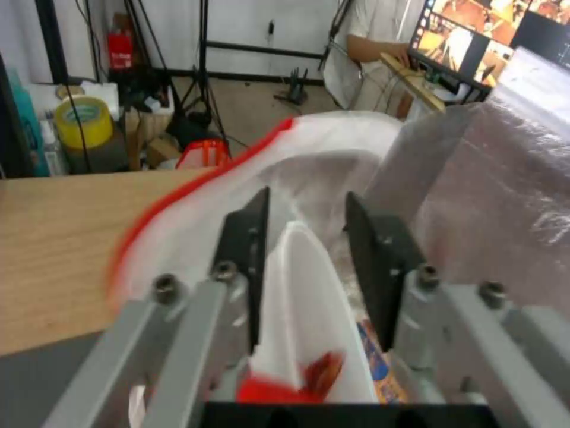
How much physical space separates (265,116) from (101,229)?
2199 mm

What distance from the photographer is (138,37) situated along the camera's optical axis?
222.3cm

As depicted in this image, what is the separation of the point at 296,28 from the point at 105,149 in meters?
2.477

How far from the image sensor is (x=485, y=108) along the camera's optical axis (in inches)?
10.93

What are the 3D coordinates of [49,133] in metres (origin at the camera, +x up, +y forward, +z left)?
(0.152, 0.711, 0.587)

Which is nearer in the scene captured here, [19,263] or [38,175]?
[19,263]

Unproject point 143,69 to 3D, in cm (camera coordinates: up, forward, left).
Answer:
(81.4, 214.1, 105.1)

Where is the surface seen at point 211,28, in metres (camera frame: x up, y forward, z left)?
(1.224, 2.526, 0.642)

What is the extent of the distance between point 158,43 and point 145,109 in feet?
2.802

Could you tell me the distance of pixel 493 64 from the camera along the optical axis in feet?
3.446

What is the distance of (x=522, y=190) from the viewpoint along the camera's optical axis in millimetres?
276

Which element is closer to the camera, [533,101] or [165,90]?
[533,101]

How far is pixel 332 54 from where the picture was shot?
195.0 cm

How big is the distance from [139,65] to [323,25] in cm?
177.0

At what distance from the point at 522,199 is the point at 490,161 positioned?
1.52 inches

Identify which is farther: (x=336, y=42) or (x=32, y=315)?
(x=336, y=42)

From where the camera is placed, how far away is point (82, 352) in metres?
0.345

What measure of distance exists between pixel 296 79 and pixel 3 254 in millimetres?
2756

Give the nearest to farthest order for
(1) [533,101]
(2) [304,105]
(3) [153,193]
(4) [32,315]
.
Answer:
(1) [533,101] → (4) [32,315] → (3) [153,193] → (2) [304,105]

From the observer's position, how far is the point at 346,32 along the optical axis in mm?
1828

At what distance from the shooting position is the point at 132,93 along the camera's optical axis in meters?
1.880

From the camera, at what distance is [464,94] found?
1.212 metres

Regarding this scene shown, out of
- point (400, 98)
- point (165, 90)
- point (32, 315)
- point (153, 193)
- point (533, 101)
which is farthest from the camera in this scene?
point (165, 90)
